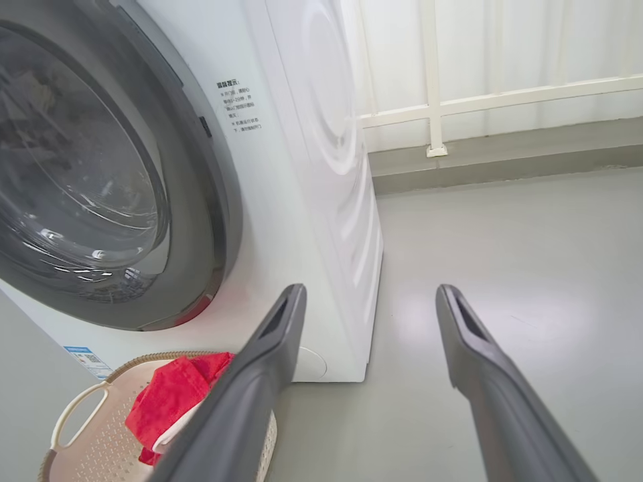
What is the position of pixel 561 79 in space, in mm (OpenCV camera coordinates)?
(819, -556, 1016)

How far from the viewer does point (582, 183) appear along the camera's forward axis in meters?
0.94

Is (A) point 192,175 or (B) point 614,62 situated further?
(B) point 614,62

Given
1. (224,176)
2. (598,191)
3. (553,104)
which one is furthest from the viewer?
(553,104)

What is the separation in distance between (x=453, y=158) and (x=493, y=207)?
287 mm

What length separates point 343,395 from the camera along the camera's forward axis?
0.58 meters

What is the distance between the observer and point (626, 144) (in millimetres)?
923

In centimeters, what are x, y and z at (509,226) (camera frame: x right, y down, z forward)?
(52.6, -4.0, 86.4)

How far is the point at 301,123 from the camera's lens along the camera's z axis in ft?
1.26

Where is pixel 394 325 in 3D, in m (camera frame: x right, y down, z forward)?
(0.155, 0.180, 0.685)

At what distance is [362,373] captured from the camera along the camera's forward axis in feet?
1.81

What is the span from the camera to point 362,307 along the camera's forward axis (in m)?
0.59

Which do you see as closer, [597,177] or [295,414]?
[295,414]

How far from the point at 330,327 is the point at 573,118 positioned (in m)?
1.28

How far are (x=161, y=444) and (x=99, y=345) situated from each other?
0.986ft

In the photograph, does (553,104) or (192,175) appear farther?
(553,104)

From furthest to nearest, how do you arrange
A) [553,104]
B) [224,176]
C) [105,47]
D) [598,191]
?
1. [553,104]
2. [598,191]
3. [224,176]
4. [105,47]

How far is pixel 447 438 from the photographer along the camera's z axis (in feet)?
1.53

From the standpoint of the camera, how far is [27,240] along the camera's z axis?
1.678 ft

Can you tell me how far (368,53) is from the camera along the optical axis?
1126 mm

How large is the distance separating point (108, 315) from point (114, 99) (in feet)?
1.10

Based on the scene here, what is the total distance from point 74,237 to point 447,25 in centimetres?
117.1

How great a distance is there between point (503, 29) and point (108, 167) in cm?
118.2
